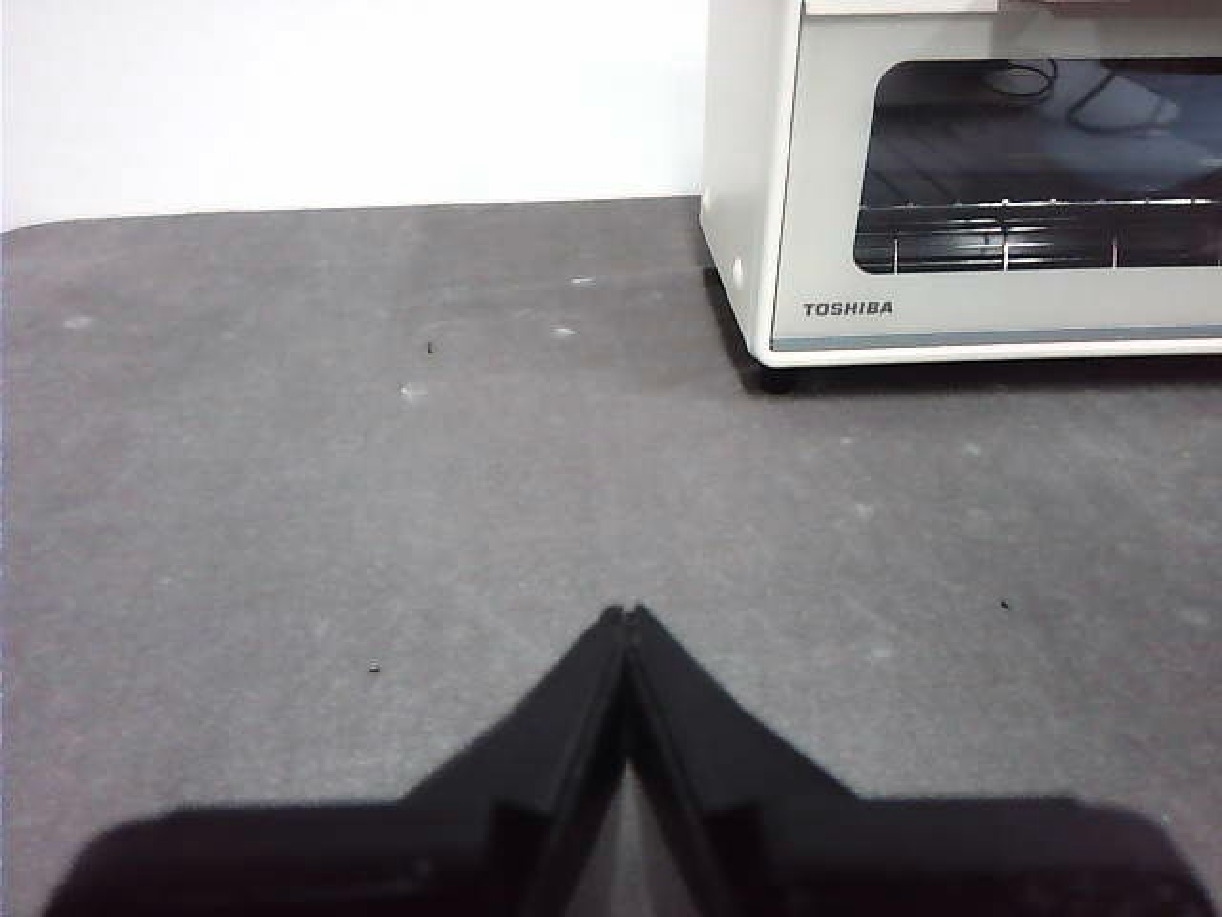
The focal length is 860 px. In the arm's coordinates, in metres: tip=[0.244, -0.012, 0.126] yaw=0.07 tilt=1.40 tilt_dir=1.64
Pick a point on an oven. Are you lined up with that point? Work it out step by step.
Oven: at (955, 316)
Spot straight below the gripper: below the picture
Offset right in the picture ≈ 0.150 m
Offset up in the picture ≈ 0.285 m
Picture right, in the arm's axes = (cos(yaw), sin(yaw)) = (cos(0.07), sin(0.07)) = (0.998, 0.070)
Picture up, in the arm's axes = (-sin(yaw), cos(yaw)) = (-0.070, 0.998)
Move = offset right × picture right + offset up × picture up = 0.150 × (0.998, 0.070) + 0.285 × (-0.070, 0.998) = (0.130, 0.295) m
Goal = tip + move = (0.244, -0.012) + (0.130, 0.295) = (0.374, 0.283) m
Length of the move = √(0.130² + 0.295²) = 0.322 m
Lined up (within 0.02 m)? 0.322 ≥ 0.02, so no
